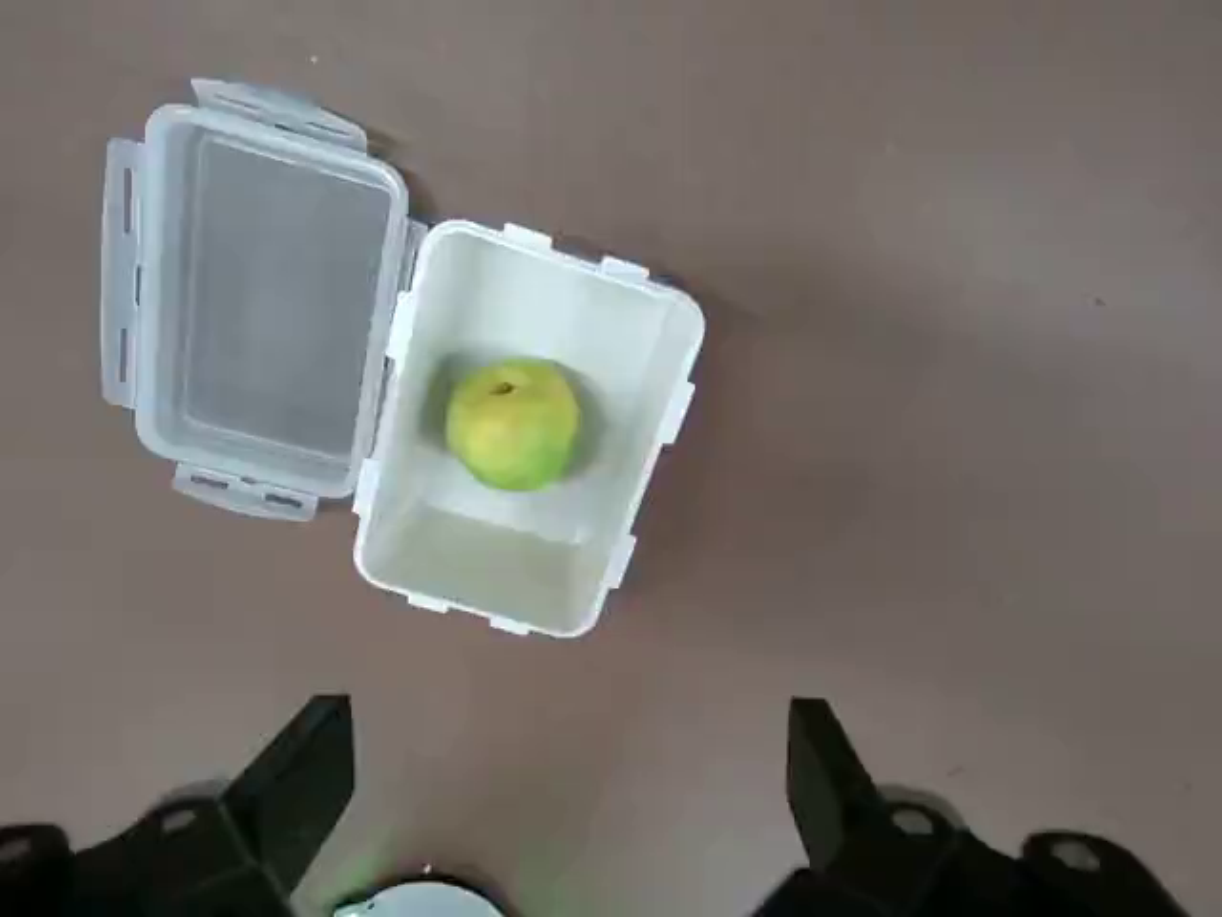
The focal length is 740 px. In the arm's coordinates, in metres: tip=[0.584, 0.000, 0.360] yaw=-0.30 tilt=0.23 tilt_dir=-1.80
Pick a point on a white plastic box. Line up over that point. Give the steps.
White plastic box: at (631, 365)
Where the gripper would land: (601, 358)
Error right in the picture ~ 0.019 m
Error up in the picture ~ -0.005 m
Picture right, in the arm's axes = (cos(yaw), sin(yaw)) = (cos(-0.30), sin(-0.30)) = (0.955, -0.296)
Picture up, in the arm's axes = (-sin(yaw), cos(yaw)) = (0.296, 0.955)
Move = error right * picture right + error up * picture up = 0.019 * (0.955, -0.296) + (-0.005) * (0.296, 0.955) = (0.017, -0.010) m
Goal = tip + move = (0.584, 0.000) + (0.017, -0.010) = (0.601, -0.010) m
Length of the move = sqrt(0.017**2 + (-0.010)**2) = 0.01972 m
Lined up to begin with (within 0.02 m)? 0.01972 < 0.02, so yes
